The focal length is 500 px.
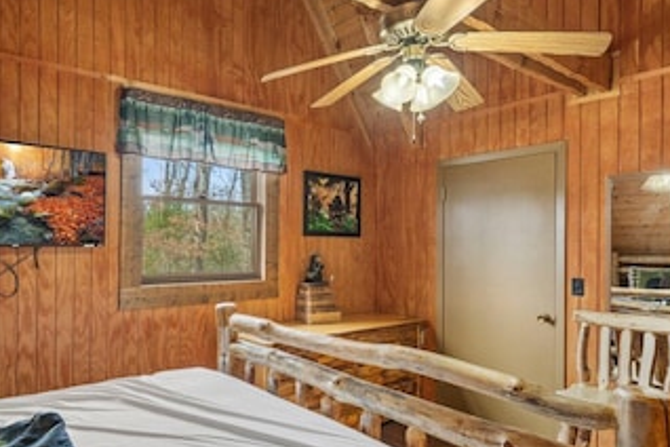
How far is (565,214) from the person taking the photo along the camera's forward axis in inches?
136

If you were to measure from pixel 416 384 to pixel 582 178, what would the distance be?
1.87 metres

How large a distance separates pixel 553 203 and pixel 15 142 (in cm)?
327

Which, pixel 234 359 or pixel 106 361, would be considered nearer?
pixel 234 359

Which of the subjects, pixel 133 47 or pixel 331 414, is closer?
pixel 331 414

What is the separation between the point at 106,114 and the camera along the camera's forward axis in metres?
2.84

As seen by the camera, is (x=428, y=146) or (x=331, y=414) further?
(x=428, y=146)

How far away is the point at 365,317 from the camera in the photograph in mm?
4163

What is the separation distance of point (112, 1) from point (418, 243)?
2.85 m

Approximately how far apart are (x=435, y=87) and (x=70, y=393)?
1936 mm

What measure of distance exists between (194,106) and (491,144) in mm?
2109

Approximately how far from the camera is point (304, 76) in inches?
155

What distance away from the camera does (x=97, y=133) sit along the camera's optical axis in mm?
2798

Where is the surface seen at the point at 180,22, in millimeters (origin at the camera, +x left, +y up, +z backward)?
(1066, 1340, -3234)

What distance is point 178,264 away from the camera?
10.8 ft

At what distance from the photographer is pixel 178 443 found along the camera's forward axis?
4.61ft

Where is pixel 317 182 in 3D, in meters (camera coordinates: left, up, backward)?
(0.19, 0.32, -4.01)

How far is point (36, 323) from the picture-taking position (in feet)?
8.22

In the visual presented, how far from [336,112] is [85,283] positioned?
2.41 m

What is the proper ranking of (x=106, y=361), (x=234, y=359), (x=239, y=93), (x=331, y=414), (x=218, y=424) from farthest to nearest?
(x=239, y=93)
(x=106, y=361)
(x=234, y=359)
(x=331, y=414)
(x=218, y=424)

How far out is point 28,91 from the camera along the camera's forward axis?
2.52m

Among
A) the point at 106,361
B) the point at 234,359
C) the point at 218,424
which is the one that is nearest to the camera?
the point at 218,424

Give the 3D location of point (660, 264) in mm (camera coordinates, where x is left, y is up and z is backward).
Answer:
(-1747, -240, -3128)
